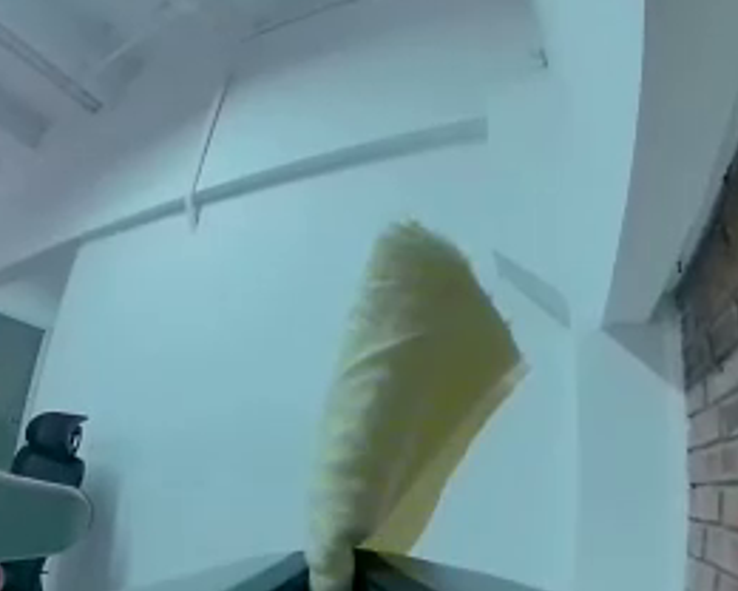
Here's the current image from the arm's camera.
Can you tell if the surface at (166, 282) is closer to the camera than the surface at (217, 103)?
yes

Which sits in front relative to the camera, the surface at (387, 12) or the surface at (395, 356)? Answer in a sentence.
The surface at (387, 12) and the surface at (395, 356) differ in depth, and the closer of them is the surface at (395, 356).

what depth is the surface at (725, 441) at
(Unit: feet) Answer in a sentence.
The distance between the lens and the surface at (725, 441) is 1.6 ft.

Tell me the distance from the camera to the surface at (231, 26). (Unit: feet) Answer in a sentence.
The z-distance from the camera to the surface at (231, 26) is 7.9 ft.

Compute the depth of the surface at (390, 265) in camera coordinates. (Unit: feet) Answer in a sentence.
The camera sees the surface at (390, 265) at a depth of 0.4 ft.

